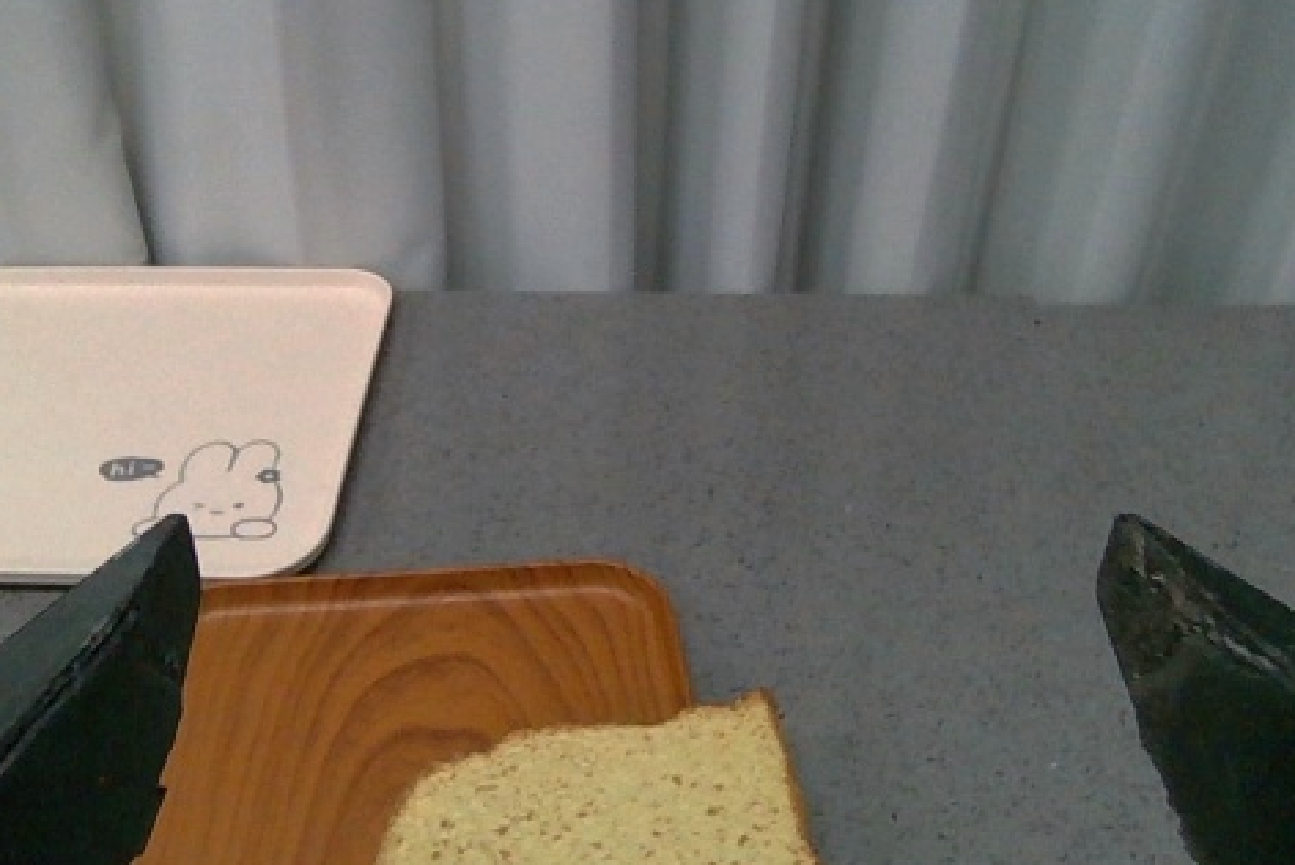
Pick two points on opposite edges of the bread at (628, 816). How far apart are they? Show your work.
Real span ≈ 13.5 cm
Opposite edges: (396, 816), (805, 816)
Apparent span = 805 - 396 = 409 px
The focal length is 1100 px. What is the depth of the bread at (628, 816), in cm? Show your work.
Depth = focal length * real span / apparent span = 1100 * 13.5 / 409 = 36.3 cm
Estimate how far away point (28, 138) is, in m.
0.644
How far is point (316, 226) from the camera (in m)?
0.684
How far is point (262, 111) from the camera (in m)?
0.639
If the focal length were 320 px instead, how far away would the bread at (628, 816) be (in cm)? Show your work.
Depth = focal length * real span / apparent span = 320 * 13.5 / 409 = 10.6 cm
